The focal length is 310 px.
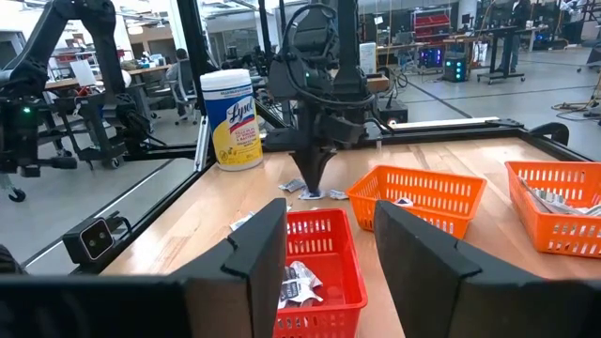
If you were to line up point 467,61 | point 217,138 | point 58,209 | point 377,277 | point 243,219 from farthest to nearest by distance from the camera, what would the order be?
1. point 467,61
2. point 58,209
3. point 217,138
4. point 243,219
5. point 377,277

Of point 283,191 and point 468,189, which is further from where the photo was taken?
point 283,191

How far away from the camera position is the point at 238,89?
2.143 ft

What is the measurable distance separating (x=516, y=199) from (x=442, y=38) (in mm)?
4312

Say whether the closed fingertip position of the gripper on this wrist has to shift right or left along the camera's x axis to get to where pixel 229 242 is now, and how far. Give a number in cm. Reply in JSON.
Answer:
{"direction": "left", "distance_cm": 2.8}

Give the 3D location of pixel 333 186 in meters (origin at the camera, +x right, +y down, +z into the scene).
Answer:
(0.063, 0.031, 0.594)

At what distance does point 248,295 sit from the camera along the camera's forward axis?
0.202 feet

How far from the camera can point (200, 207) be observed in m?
0.566

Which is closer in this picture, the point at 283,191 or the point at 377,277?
the point at 377,277

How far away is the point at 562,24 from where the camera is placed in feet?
13.653

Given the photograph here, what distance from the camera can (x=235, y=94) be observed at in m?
0.652

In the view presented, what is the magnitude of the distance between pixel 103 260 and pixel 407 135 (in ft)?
2.322

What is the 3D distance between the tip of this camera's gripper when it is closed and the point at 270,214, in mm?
27

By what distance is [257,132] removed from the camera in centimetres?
72.7

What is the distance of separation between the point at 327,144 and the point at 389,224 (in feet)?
1.336

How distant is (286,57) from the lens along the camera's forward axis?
0.443 metres

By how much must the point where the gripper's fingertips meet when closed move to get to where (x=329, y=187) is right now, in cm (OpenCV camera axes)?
(4.3, 1.5, 48.3)

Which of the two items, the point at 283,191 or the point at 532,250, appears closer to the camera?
the point at 532,250

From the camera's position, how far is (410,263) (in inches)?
2.99

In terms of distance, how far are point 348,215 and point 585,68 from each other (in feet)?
17.953

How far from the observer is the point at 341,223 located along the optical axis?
0.365 m

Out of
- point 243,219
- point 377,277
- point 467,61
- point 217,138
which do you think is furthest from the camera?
point 467,61

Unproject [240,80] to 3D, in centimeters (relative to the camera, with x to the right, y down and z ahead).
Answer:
(-13.1, -19.4, 65.3)

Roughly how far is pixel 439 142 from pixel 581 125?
9.579 ft

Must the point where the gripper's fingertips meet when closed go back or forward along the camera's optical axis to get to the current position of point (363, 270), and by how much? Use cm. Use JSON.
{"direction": "forward", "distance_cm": 26.1}

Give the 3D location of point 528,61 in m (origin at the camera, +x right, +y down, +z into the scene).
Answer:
(3.384, -1.625, 4.484)

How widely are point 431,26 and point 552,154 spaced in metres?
4.010
